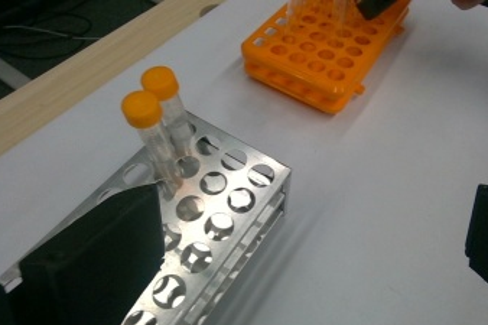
From the camera's view, to reach the wooden strip, which way must the orange-capped tube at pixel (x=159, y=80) travel horizontally?
left
Which way must the orange cap at pixel (x=142, y=111) move to reach the wooden strip, left or right?
left
Is the orange cap at pixel (x=142, y=111) thinner than 4 cm across?
yes
